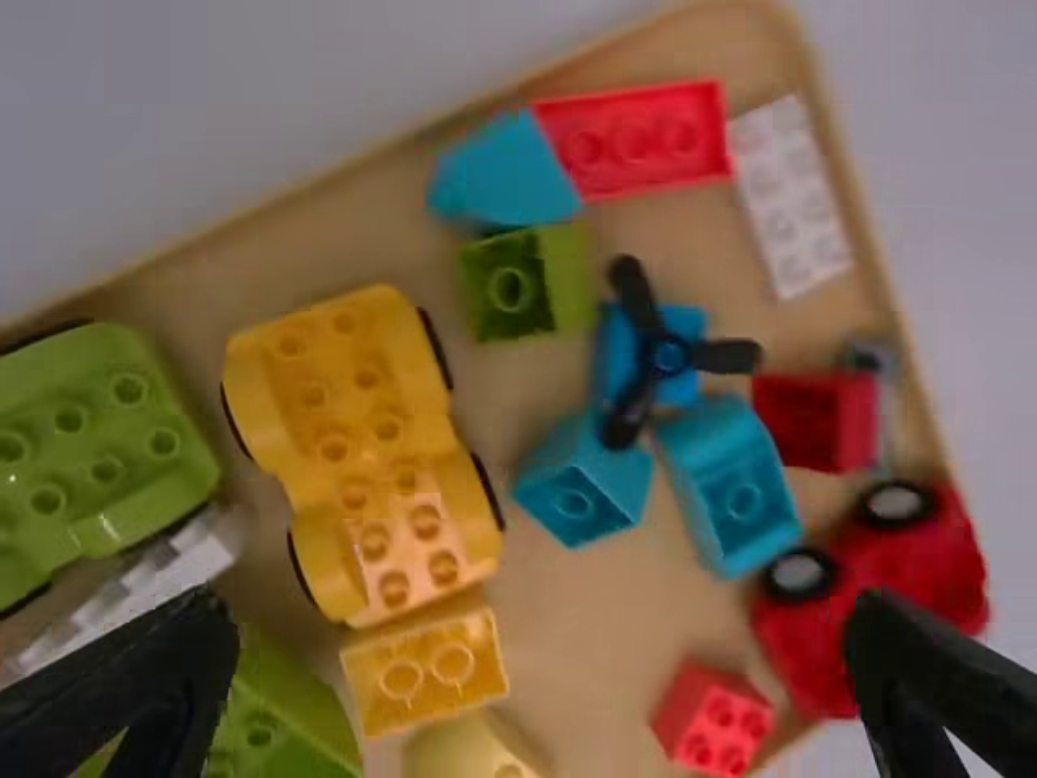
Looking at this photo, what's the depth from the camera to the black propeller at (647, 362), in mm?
201 mm

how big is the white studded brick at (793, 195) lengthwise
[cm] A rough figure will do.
7 cm

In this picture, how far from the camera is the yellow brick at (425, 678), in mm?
199 mm

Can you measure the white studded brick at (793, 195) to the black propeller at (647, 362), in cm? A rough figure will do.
9 cm

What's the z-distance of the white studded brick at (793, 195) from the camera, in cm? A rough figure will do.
22 cm

